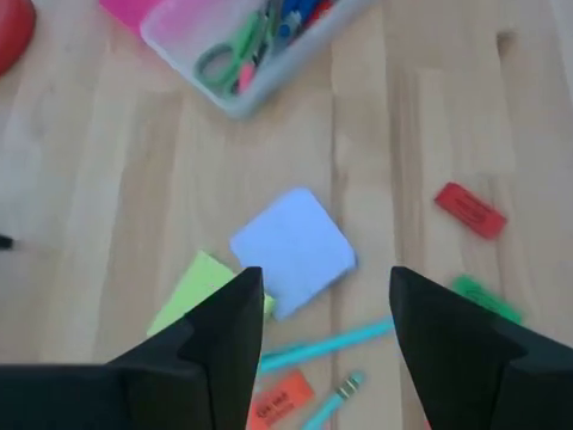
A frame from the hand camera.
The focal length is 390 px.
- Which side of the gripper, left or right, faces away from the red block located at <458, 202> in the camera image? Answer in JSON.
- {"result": "left"}
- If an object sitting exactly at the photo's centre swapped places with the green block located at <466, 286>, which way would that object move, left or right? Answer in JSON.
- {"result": "right"}
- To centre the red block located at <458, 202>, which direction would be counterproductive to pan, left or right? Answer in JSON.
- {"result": "left"}
